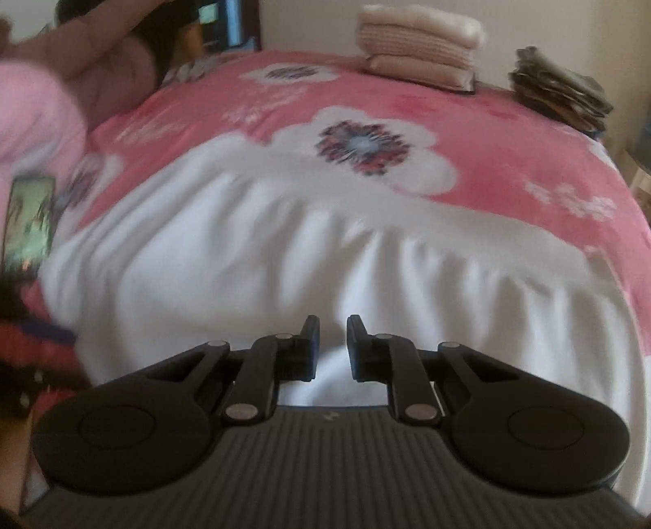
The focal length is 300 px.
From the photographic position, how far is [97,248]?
0.24 metres

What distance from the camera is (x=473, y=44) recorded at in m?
0.49

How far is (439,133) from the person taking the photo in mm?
424

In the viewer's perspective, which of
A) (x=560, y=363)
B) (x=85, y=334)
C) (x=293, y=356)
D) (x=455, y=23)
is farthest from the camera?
(x=455, y=23)

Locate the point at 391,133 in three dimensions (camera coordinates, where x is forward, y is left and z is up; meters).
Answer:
(0.413, -0.097, 0.192)

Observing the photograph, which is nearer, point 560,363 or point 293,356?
point 293,356

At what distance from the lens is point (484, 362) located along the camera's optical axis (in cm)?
7.4

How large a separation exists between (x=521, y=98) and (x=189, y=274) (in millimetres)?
831

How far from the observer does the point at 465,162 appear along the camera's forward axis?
0.36 m

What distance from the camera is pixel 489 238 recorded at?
244 millimetres

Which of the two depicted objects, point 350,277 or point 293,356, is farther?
point 350,277

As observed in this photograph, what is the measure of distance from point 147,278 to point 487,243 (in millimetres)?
288

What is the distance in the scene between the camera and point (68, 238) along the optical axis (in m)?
0.28

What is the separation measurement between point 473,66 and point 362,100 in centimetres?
30.9

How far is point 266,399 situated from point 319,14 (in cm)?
203.7

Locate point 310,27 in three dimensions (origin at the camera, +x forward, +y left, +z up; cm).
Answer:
(148.8, 10.0, 147.5)

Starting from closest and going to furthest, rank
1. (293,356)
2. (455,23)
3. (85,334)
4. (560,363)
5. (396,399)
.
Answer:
(396,399), (293,356), (560,363), (85,334), (455,23)

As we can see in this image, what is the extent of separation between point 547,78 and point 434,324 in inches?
27.22

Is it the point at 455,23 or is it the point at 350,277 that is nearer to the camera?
the point at 350,277

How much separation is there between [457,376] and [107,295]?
25.7cm

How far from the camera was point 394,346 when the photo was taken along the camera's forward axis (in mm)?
91

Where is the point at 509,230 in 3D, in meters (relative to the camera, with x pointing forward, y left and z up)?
(0.246, -0.171, 0.031)

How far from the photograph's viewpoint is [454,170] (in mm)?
347
